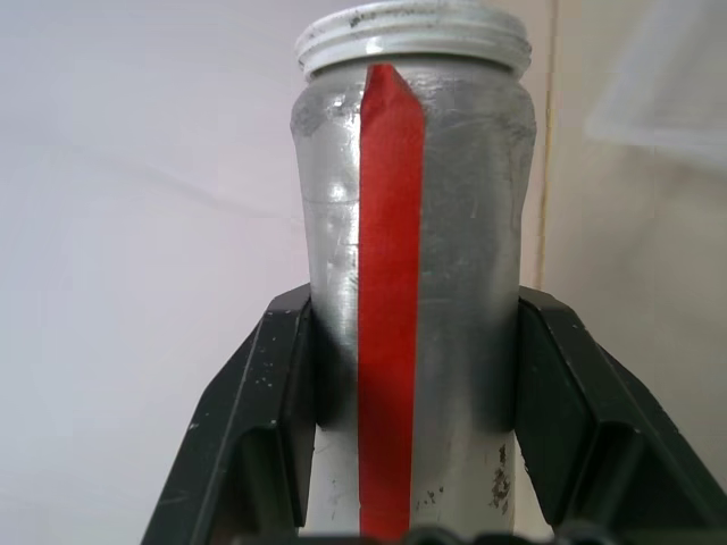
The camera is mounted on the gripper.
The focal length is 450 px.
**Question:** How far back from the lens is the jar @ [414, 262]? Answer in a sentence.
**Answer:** In camera coordinates, the jar @ [414, 262] has a depth of 6.9 cm.

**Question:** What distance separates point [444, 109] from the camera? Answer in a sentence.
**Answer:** Point [444, 109] has a depth from the camera of 6.6 cm.

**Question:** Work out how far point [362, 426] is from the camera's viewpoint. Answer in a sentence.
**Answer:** The distance from the camera to point [362, 426] is 7.6 cm.

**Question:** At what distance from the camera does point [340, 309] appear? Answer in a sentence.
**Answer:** The camera depth at point [340, 309] is 7.4 cm.

